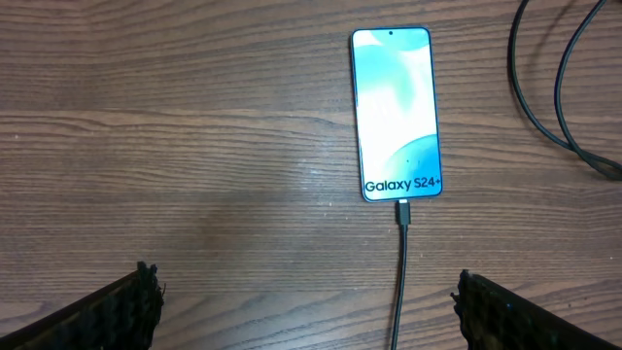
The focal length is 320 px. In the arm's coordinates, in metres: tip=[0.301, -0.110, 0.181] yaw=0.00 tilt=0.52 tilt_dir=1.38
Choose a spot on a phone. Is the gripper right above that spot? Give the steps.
Phone: pixel (392, 50)
Where the gripper would land: (287, 224)
Gap right in the picture ≈ 0.093 m
Gap up in the picture ≈ 0.160 m
Picture right, in the arm's axes = (cos(yaw), sin(yaw)) = (cos(0.00), sin(0.00)) = (1.000, 0.000)
Picture up, in the arm's axes = (-sin(yaw), cos(yaw)) = (0.000, 1.000)
Move = gap right * picture right + gap up * picture up = 0.093 * (1.000, 0.000) + 0.160 * (0.000, 1.000) = (0.093, 0.160) m
Target = tip + move = (0.301, -0.110) + (0.093, 0.160) = (0.394, 0.050) m
Distance to move = sqrt(0.093^2 + 0.160^2) = 0.185 m
Lined up (within 0.02 m)? 0.185 >= 0.02, so no
